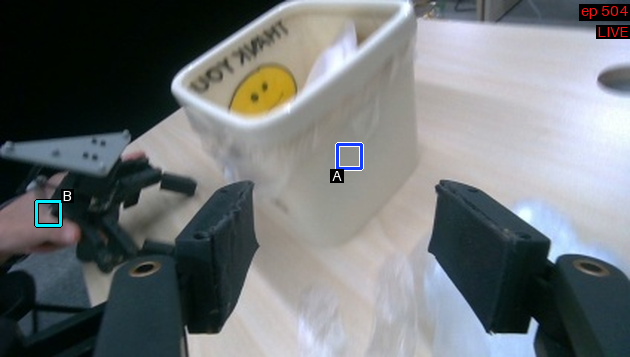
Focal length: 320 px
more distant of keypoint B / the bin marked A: keypoint B
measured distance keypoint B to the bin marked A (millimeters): 283
